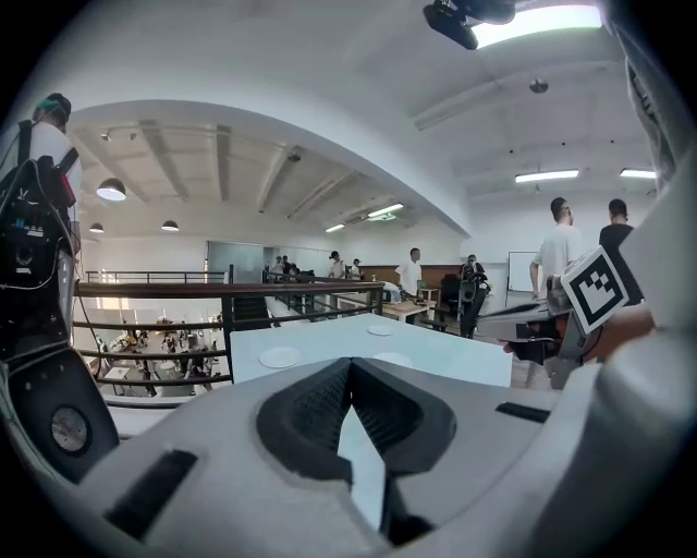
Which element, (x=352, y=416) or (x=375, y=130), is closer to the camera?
(x=352, y=416)

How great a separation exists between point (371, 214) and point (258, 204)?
13.436ft

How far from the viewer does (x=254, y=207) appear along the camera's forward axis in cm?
550.2

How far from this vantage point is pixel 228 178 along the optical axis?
376.9cm

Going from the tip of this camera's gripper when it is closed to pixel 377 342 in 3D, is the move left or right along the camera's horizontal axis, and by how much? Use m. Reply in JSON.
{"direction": "right", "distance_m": 0.131}

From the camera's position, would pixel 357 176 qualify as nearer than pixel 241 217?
Yes

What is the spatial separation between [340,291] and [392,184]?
1375 millimetres

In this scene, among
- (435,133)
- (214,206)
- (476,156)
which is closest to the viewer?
(435,133)

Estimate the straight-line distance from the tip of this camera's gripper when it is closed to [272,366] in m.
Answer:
0.519

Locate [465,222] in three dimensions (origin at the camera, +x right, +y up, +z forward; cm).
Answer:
(264.8, 120.8, 318.1)

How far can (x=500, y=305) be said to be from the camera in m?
3.069

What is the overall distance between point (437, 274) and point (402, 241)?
162.7cm

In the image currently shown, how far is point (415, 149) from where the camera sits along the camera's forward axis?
6.294ft

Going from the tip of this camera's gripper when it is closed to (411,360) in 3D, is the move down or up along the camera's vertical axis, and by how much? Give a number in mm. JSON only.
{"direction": "down", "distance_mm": 278}

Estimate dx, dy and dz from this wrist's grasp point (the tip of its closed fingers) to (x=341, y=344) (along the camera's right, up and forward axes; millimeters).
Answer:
(-40, -258, 604)

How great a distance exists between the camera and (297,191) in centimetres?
472.8

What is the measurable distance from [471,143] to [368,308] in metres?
3.370

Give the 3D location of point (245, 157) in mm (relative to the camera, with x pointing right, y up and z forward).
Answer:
(-2459, 2846, 3062)

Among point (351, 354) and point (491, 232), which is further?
point (491, 232)

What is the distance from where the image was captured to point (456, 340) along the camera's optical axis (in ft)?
2.446

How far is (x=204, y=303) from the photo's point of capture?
455.3cm

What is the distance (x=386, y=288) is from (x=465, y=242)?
343.8cm

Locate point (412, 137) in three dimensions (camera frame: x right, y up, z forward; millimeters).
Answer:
(921, 2002, 1881)

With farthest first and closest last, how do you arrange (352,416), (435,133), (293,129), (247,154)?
(247,154), (435,133), (293,129), (352,416)

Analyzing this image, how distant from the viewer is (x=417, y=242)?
5005mm

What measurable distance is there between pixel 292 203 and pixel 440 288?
5703 millimetres

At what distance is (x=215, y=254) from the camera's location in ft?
16.152
